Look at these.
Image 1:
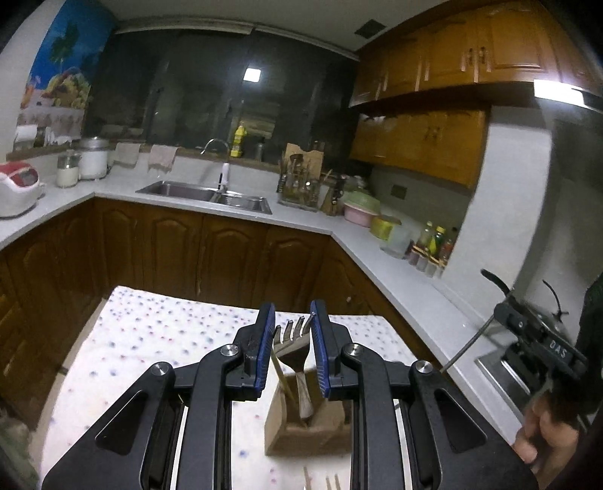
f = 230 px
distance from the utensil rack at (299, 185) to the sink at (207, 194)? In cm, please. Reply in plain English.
It comes to 61 cm.
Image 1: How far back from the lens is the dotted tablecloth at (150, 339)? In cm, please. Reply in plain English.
Estimated at 38 cm.
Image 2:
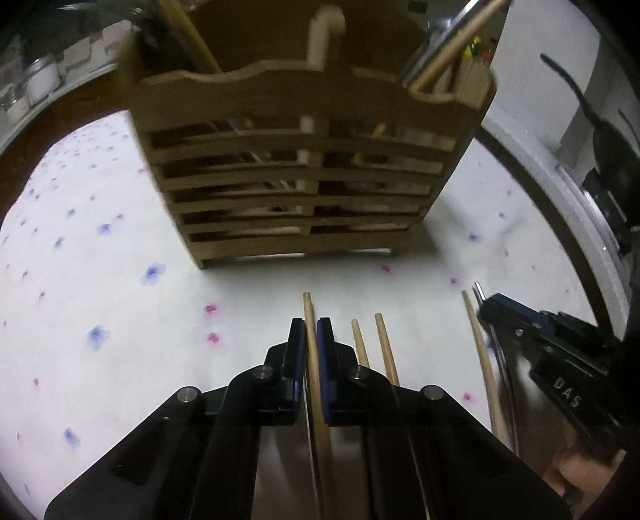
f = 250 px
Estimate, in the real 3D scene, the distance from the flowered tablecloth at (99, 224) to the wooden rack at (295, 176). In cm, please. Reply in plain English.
18 cm
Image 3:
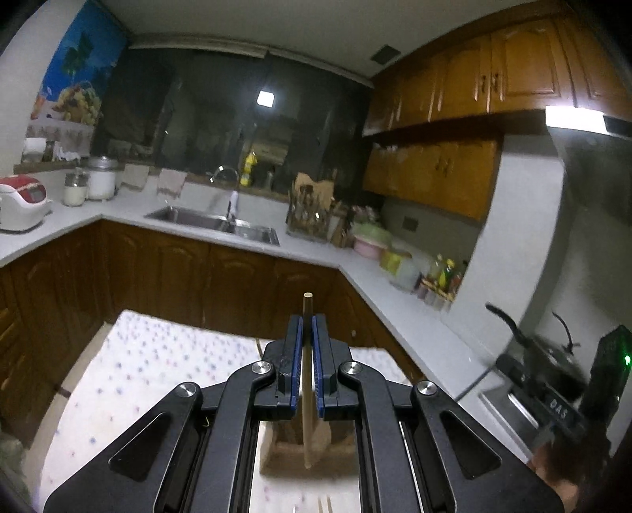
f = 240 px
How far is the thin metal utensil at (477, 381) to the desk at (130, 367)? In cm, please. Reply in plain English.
Around 90 cm.
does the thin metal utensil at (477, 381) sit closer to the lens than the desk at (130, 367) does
no
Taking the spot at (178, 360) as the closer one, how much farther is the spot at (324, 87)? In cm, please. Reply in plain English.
My estimate is 120 cm.
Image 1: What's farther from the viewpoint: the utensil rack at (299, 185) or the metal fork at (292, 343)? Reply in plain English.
That's the utensil rack.
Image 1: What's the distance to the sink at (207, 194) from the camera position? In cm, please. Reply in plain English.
143 cm.
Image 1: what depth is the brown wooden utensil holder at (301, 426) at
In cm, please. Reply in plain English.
Maybe 21 cm.
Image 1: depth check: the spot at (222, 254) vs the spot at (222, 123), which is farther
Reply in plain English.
The spot at (222, 123) is deeper.
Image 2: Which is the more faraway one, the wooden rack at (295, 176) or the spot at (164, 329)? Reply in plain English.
The spot at (164, 329) is farther.
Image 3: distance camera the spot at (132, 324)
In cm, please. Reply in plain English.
48 cm from the camera.
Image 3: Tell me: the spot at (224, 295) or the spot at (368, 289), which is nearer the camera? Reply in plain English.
Closer: the spot at (368, 289)
